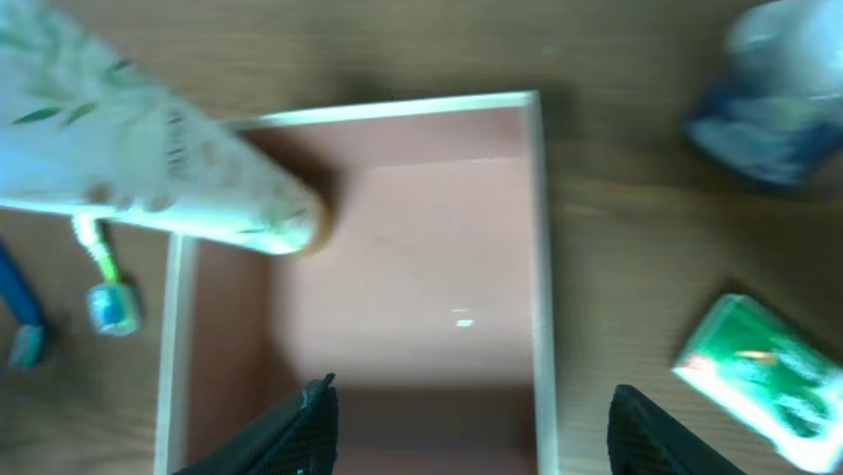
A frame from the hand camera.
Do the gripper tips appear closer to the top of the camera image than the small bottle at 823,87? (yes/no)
No.
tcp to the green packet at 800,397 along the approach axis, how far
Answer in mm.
Approx. 126 mm.
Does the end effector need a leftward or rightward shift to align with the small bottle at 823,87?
Right.
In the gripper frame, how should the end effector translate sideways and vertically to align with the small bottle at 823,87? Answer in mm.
149 mm to the right, 49 mm up.
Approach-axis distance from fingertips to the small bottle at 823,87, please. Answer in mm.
Approx. 139 mm.
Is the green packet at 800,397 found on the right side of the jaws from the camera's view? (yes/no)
Yes.
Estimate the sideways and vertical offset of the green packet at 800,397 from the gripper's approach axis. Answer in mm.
177 mm to the right, 106 mm down.
